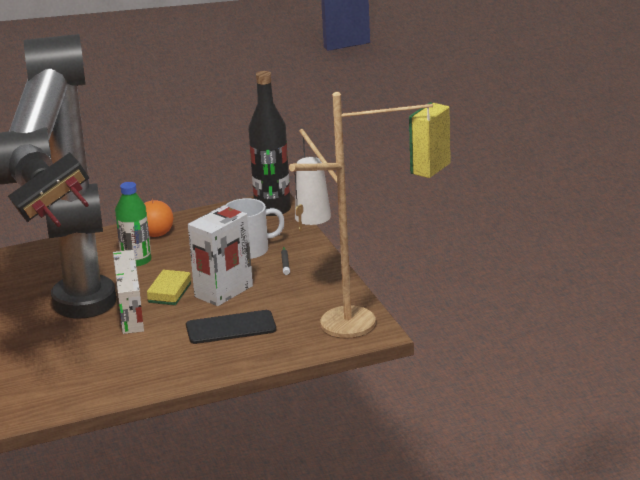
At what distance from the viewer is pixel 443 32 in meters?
6.46

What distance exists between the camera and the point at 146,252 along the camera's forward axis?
3653mm

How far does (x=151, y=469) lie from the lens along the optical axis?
418.6cm

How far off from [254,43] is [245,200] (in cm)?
283.2

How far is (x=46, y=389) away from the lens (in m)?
3.27

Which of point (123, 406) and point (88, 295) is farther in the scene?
point (88, 295)

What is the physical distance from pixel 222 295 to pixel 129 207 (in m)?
0.27

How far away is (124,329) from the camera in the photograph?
341.9cm

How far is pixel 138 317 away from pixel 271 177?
0.51 metres

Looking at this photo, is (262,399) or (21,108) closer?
(21,108)

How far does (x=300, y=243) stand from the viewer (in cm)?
370.6

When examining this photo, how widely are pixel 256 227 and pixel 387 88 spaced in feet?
8.13

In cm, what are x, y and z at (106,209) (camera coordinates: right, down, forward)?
(-61.7, -8.8, 536.3)

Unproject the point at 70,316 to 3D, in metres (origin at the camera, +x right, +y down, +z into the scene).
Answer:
(-0.468, 0.143, 3.480)

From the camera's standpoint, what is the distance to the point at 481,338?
4620mm

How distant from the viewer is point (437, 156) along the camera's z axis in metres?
3.26

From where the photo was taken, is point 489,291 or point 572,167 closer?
point 489,291

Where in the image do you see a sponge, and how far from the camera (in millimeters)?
(429, 140), 3222 millimeters

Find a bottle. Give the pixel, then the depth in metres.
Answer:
[269, 150], 3.749 metres
